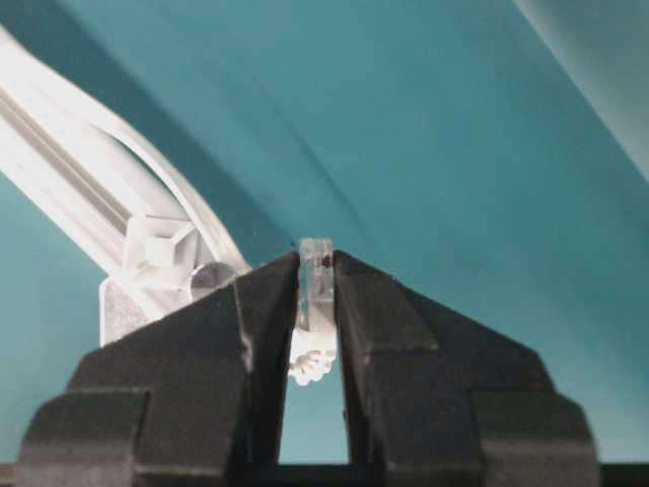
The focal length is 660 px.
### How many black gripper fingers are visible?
There are two black gripper fingers.

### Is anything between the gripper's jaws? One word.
Yes

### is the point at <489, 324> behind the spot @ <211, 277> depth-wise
Yep.

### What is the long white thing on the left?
It is a white rail-like part with a curved strip along it.

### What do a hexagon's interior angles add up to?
They add up to 720 degrees.

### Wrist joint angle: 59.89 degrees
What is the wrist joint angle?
59.89 degrees

